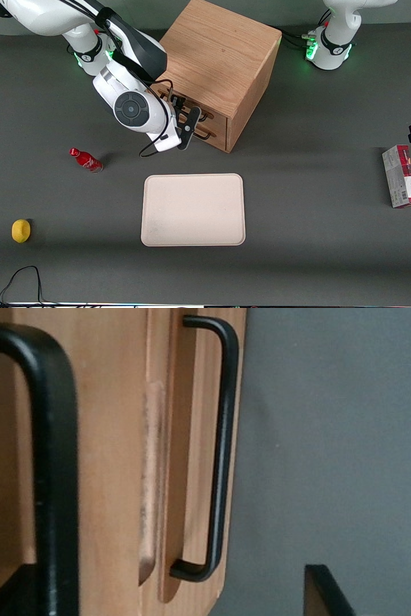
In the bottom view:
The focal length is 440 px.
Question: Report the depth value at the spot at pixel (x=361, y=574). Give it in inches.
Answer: 15.5 inches

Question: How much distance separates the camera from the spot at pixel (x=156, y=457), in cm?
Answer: 26.4 centimetres

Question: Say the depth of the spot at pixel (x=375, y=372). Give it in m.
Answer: 0.341 metres

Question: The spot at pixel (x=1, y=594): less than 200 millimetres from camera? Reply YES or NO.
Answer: YES

